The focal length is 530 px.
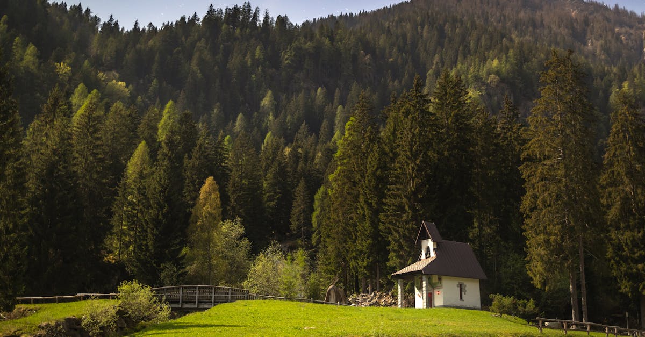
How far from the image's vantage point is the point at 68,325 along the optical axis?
26188 mm

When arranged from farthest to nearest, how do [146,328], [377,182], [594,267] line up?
[377,182] > [594,267] > [146,328]

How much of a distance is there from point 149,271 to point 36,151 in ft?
69.9

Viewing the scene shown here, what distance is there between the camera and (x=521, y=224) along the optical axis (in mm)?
54531

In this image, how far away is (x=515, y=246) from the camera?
53.9 metres

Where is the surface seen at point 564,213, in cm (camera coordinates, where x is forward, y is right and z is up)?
(3972, 1817, -335)

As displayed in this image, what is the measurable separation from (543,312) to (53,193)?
47415mm

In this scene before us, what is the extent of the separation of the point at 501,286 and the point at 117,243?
1663 inches

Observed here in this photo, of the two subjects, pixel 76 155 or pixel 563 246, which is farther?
pixel 76 155

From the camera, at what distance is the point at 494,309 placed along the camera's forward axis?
3819 cm

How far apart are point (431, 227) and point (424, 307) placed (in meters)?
6.96

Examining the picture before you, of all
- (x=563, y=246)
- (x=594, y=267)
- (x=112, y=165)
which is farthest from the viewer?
(x=112, y=165)

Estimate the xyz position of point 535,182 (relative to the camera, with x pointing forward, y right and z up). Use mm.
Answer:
(41844, 16805, -1105)

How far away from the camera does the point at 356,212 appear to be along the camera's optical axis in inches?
2292

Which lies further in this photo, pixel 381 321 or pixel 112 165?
pixel 112 165

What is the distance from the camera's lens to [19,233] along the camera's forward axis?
1543 inches

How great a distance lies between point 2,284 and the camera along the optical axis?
102 ft

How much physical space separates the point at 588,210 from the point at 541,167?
4.68m

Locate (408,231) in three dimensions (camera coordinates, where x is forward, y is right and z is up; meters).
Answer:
(49.81, 8.12, -5.97)

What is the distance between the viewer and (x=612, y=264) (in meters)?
44.7

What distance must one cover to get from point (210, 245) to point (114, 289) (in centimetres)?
1078

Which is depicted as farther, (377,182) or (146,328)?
(377,182)

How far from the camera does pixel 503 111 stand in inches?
2329
